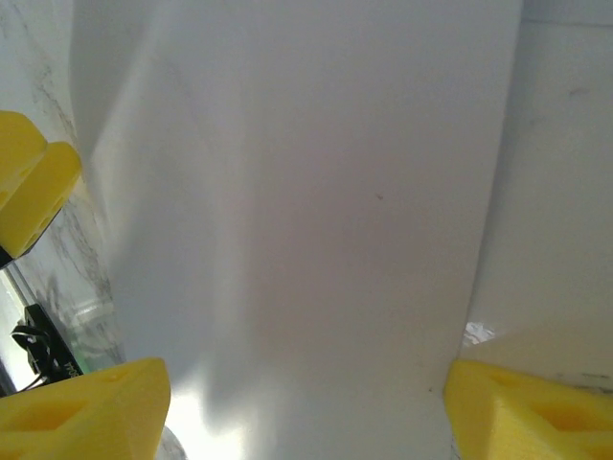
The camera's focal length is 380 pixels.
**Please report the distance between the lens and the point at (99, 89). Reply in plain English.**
Measured from the camera, the point at (99, 89) is 17.2cm away.

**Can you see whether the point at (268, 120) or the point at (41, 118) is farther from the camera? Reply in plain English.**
Of the point at (268, 120) and the point at (41, 118), the one with the larger depth is the point at (41, 118).

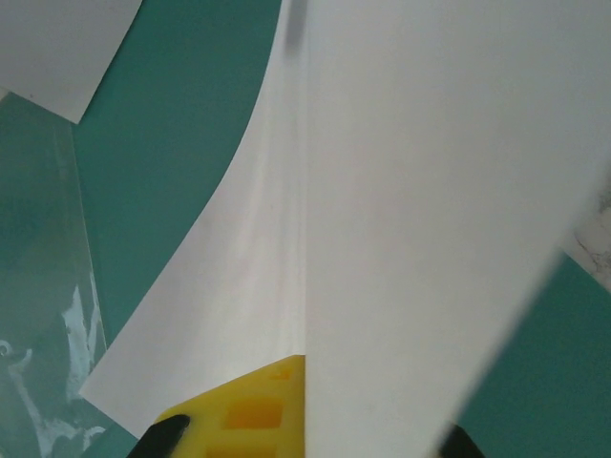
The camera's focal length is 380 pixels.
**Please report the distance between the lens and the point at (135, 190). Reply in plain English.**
Measured from the camera, the point at (135, 190) is 22.3cm away.

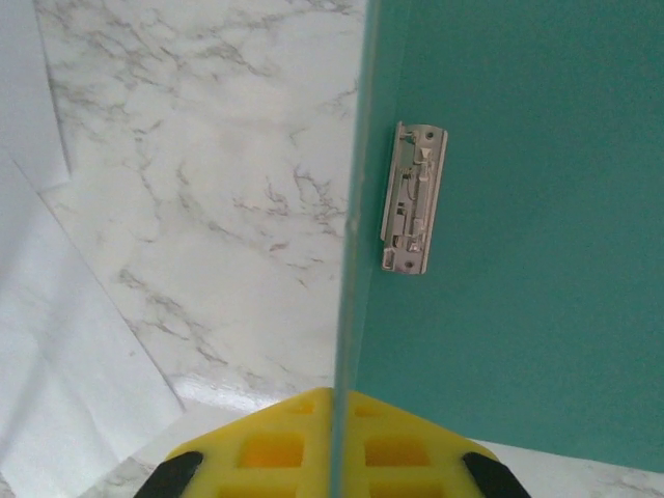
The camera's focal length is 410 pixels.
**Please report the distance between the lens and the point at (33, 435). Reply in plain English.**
Measured from the camera, the point at (33, 435) is 38.4cm away.

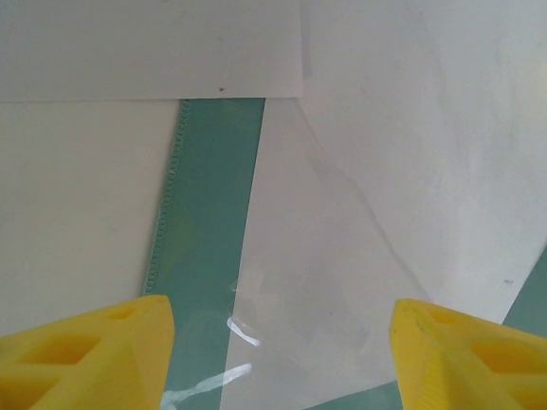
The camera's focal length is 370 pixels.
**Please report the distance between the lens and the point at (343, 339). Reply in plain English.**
Measured from the camera, the point at (343, 339) is 19.7cm away.

